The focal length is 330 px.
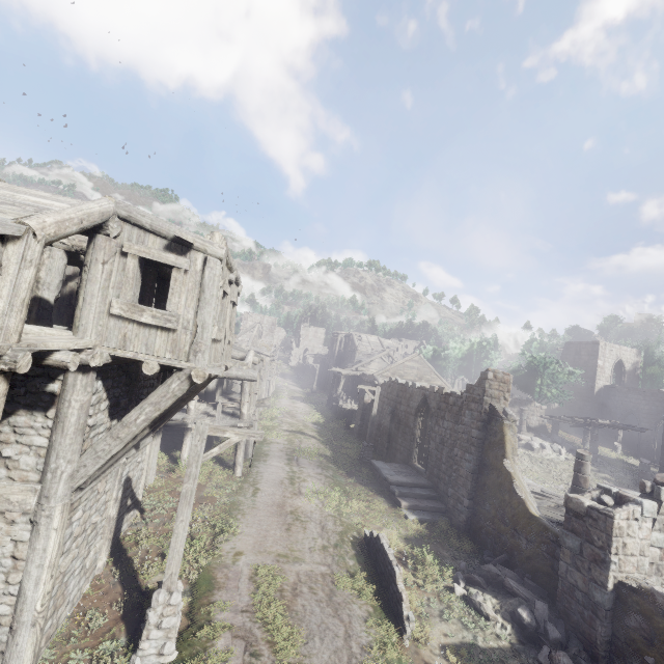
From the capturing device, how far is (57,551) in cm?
638

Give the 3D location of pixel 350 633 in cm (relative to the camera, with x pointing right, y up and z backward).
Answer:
(43, -720, -793)

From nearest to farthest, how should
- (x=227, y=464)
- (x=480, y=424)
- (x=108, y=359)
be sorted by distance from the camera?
(x=108, y=359) < (x=480, y=424) < (x=227, y=464)

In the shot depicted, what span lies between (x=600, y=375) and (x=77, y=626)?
145 ft

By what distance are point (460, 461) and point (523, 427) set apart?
691 inches

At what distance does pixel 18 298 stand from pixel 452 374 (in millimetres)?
55269

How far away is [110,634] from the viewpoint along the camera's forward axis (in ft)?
23.5

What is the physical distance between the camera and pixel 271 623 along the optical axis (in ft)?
25.7

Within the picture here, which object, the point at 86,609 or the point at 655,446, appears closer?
the point at 86,609

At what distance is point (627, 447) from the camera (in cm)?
3400

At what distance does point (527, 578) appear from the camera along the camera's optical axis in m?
10.4

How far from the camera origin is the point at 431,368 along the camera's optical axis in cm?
3456

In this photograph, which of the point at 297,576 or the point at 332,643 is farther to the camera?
the point at 297,576

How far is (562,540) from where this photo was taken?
31.4 ft

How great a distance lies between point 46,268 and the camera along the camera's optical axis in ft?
28.3

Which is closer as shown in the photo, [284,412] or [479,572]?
[479,572]

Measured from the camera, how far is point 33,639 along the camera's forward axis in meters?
6.14

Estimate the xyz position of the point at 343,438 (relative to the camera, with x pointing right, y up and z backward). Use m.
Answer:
(0.94, -8.36, -26.09)

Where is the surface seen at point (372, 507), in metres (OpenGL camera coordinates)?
(1.80, -7.72, -14.57)

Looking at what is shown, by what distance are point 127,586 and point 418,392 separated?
1570cm

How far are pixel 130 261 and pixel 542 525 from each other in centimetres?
1391

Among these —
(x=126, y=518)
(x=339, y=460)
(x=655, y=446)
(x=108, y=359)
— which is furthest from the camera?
(x=655, y=446)

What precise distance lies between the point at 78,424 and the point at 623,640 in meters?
13.5
